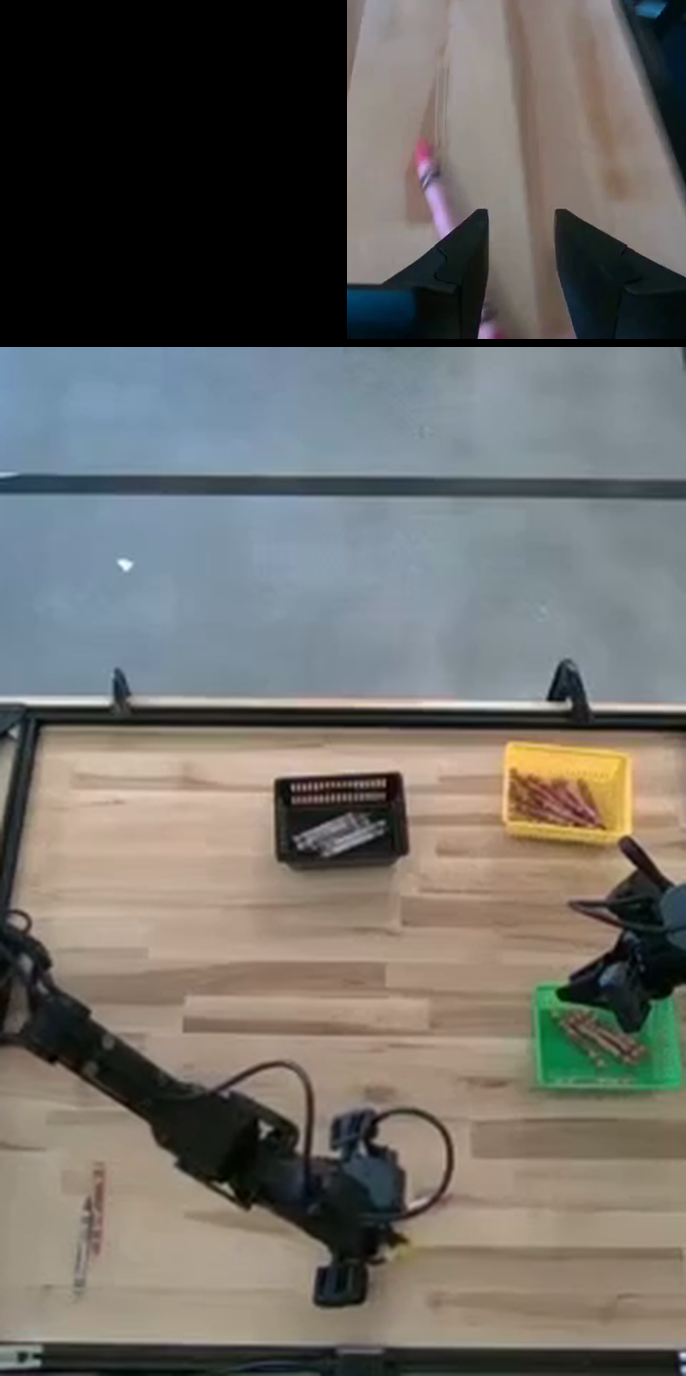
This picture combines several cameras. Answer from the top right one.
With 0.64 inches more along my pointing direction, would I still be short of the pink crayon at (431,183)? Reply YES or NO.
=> YES.
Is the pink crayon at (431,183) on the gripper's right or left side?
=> Left.
